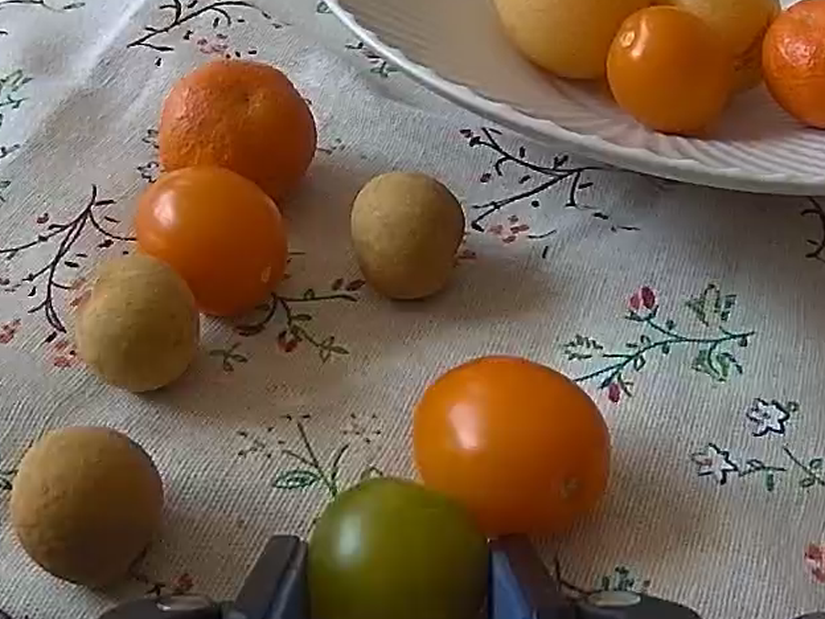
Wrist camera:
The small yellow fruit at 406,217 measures 0.9 inches across.
